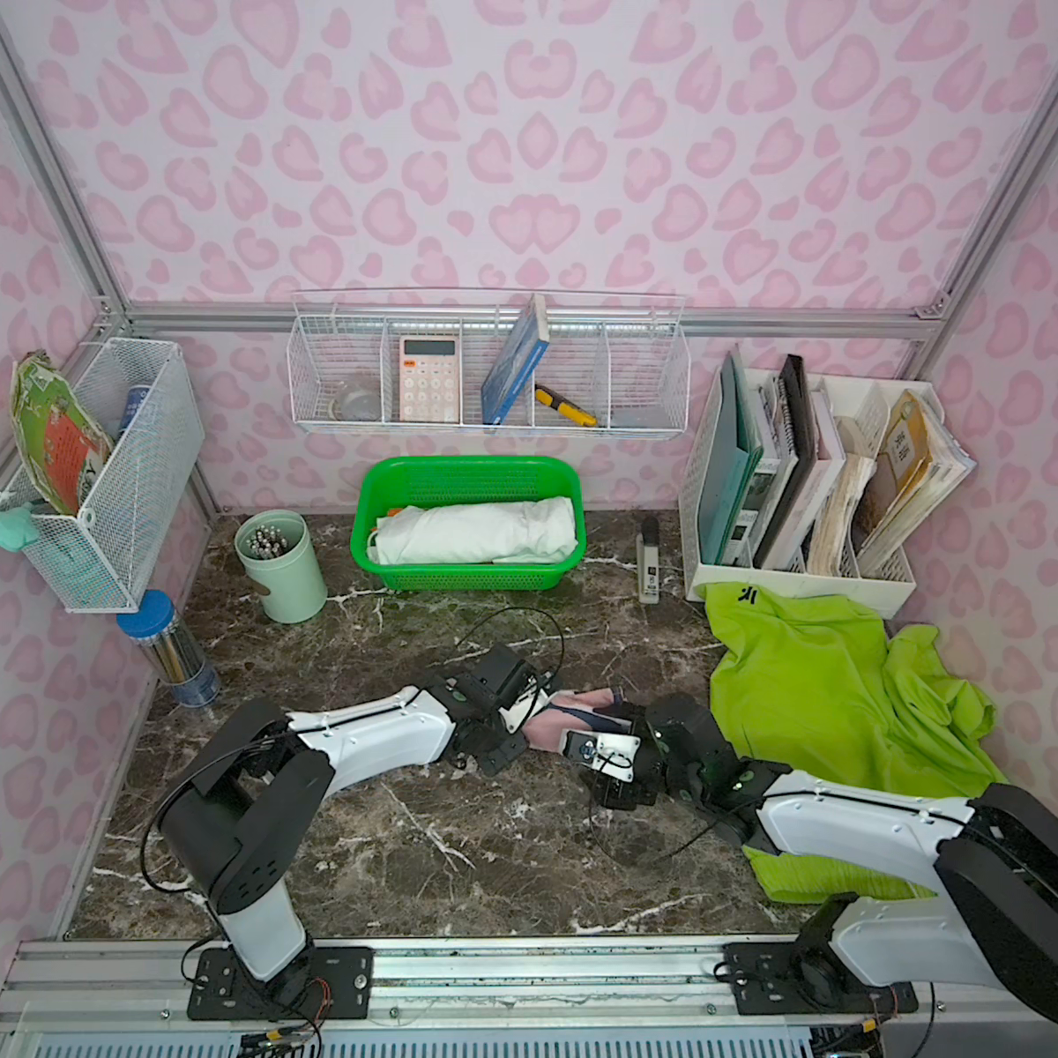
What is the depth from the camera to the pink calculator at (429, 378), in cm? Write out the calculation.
Actual size ≈ 12.6 cm
Edges: (429, 335), (429, 422)
Size in pixels = 422 - 335 = 87 px
Focal length ≈ 660 px
Distance = focal length * actual size / size in pixels = 660 * 12.6 / 87 = 95.6 cm
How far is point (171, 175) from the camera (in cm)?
83.6
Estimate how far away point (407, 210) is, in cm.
88.3
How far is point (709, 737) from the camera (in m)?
0.678
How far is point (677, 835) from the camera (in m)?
0.860
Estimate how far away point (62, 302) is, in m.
0.864
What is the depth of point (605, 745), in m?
0.763
